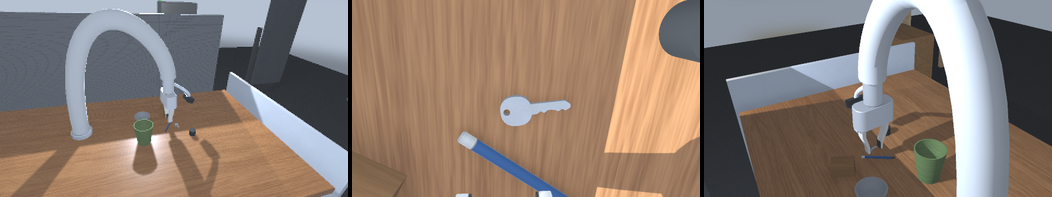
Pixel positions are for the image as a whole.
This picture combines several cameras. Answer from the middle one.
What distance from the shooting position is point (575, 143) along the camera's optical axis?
0.15 metres

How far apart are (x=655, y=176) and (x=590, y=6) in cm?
11.9

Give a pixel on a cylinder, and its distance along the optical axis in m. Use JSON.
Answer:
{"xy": [690, 30], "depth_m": 0.106}

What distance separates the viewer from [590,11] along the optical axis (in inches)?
4.89

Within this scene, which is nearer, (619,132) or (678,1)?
(678,1)

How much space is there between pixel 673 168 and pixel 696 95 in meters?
0.05

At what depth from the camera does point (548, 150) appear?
0.492 ft

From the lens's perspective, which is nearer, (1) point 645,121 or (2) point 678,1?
(2) point 678,1

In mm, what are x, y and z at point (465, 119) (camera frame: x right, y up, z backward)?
(-37, -13, -141)

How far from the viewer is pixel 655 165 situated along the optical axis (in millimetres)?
156

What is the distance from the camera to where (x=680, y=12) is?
115 mm

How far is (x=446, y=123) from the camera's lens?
0.14m

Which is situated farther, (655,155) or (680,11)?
(655,155)

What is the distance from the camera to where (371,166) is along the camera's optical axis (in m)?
0.14

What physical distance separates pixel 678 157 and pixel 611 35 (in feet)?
0.31

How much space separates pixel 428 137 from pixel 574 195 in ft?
0.34

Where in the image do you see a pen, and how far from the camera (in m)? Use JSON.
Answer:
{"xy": [514, 169], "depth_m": 0.145}

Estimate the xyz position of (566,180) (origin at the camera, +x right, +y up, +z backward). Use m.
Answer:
(0.027, -0.055, -0.158)

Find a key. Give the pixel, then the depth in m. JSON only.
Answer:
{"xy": [527, 108], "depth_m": 0.137}

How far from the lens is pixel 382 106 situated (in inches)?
5.39
